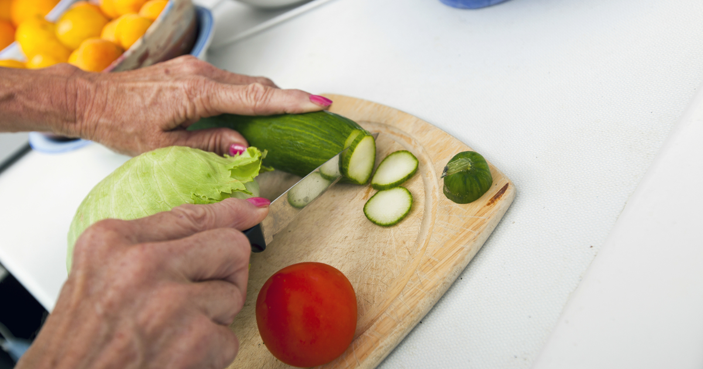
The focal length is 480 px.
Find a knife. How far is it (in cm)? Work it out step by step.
Position in the image: (294, 201)
Edges: (251, 243), (376, 133)
Apparent size = sqrt((376 - 251)**2 + (243 - 133)**2) = 167 px
Actual size ~ 12.2 cm
Distance from the camera = focal length * actual size / apparent size = 480 * 12.2 / 167 = 35.1 cm
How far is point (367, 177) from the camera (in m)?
0.38
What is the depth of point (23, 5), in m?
0.55
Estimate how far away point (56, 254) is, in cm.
41.7
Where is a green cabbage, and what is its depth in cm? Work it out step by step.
Position in the image: (166, 185)
Edges: (76, 211), (264, 156)
Apparent size = sqrt((264 - 76)**2 + (211 - 156)**2) = 196 px
Actual size ~ 14.2 cm
Distance from the camera = focal length * actual size / apparent size = 480 * 14.2 / 196 = 34.8 cm
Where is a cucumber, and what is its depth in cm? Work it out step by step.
Position in the image: (303, 141)
Edges: (188, 127), (375, 155)
Apparent size = sqrt((375 - 188)**2 + (155 - 127)**2) = 189 px
Actual size ~ 15.1 cm
Distance from the camera = focal length * actual size / apparent size = 480 * 15.1 / 189 = 38.3 cm
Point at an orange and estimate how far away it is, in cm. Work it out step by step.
Position in the image: (40, 39)
Edges: (17, 27), (67, 55)
Apparent size = sqrt((67 - 17)**2 + (55 - 27)**2) = 57 px
Actual size ~ 5.9 cm
Distance from the camera = focal length * actual size / apparent size = 480 * 5.9 / 57 = 49.7 cm
